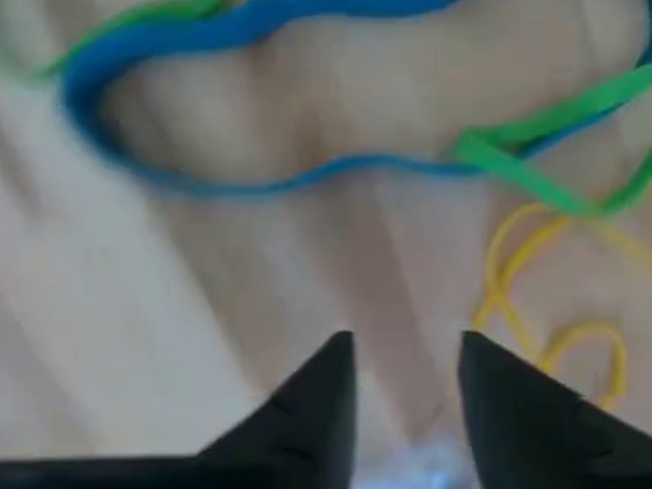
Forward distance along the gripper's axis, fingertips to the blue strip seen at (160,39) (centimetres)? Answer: 4.9
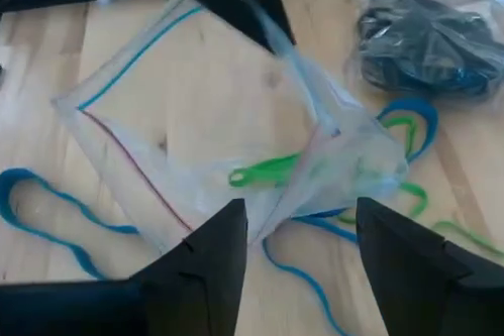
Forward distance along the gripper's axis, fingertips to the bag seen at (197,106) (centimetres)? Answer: 20.0
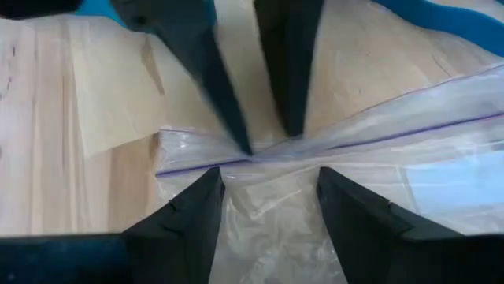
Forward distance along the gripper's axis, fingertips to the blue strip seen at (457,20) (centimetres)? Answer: 6.0
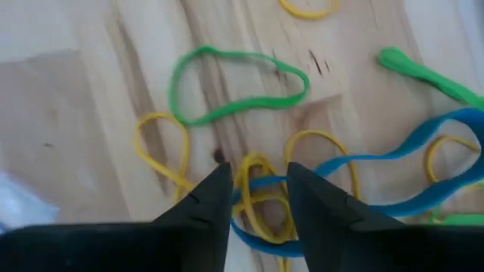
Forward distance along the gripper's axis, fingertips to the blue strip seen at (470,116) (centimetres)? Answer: 3.7
